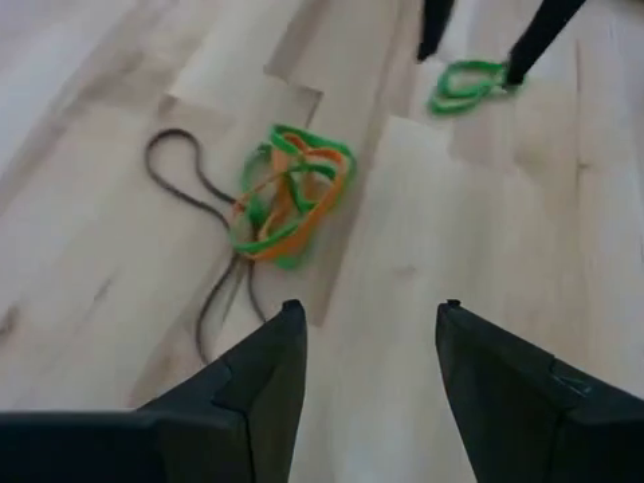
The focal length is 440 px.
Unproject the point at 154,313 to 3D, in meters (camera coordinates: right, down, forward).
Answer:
(-0.074, 0.032, 0.195)

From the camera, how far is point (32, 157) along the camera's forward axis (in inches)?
8.96

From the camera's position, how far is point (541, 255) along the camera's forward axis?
0.24m

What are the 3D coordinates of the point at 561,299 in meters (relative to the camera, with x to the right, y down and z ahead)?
(0.129, 0.031, 0.229)

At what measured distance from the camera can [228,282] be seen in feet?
0.68

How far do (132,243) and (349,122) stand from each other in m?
0.15

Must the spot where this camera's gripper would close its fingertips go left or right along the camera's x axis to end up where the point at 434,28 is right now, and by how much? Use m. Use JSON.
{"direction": "right", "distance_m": 0.024}

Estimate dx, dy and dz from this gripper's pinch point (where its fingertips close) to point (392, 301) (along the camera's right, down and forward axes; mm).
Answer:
(22, 9, 106)

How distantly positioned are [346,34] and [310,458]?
11.15 inches

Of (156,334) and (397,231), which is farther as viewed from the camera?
(397,231)

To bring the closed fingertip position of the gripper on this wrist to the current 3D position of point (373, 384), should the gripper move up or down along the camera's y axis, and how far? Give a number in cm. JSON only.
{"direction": "down", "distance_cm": 4.4}

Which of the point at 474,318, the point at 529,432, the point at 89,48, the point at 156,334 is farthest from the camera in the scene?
the point at 89,48

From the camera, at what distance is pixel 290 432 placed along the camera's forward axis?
0.282 feet

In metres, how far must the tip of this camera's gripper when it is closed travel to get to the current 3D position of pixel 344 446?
0.09

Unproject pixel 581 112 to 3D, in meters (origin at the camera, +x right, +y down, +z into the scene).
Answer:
(0.193, -0.096, 0.316)

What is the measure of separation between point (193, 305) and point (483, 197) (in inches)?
6.89

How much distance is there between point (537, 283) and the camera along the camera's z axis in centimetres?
23.2

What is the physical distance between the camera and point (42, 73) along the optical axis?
0.26 m

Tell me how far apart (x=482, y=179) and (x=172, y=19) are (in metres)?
0.23

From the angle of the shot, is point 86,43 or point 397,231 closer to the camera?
point 397,231

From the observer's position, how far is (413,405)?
0.19 metres

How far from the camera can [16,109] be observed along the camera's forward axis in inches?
9.52

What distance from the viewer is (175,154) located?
24.2 cm

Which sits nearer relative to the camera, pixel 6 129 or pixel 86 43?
pixel 6 129

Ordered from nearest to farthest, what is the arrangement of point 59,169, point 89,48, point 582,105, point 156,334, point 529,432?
point 529,432, point 156,334, point 59,169, point 89,48, point 582,105

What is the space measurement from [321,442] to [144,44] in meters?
0.26
